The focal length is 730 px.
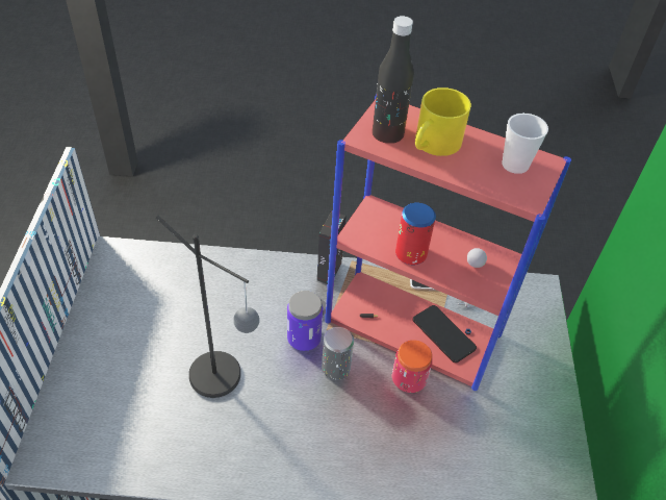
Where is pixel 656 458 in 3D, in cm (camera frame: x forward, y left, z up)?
(143.0, -62.8, -40.6)

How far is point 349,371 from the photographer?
5.386 feet

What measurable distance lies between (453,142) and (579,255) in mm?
1689

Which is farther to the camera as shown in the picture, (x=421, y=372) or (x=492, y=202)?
(x=421, y=372)

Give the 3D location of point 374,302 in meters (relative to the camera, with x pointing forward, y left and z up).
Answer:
(1.768, -0.100, -0.128)

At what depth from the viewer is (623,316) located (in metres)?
1.646

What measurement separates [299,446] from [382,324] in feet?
1.182

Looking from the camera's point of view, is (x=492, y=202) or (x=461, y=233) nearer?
(x=492, y=202)

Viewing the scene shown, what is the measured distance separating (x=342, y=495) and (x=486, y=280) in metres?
0.522

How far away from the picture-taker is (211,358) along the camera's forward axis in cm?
157.3

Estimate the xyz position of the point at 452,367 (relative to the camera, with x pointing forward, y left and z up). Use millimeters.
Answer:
(1659, -271, -266)

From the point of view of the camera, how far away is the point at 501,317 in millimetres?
1430

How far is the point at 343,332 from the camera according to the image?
1581mm

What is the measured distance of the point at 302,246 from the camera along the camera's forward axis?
9.065ft

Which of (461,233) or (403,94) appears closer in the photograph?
(403,94)

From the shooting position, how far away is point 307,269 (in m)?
1.850

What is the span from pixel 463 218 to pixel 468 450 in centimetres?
148.0

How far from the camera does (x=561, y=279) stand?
271.8 centimetres

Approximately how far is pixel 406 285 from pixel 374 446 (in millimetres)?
444

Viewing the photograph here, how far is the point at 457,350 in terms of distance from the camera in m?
1.680

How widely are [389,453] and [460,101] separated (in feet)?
2.423
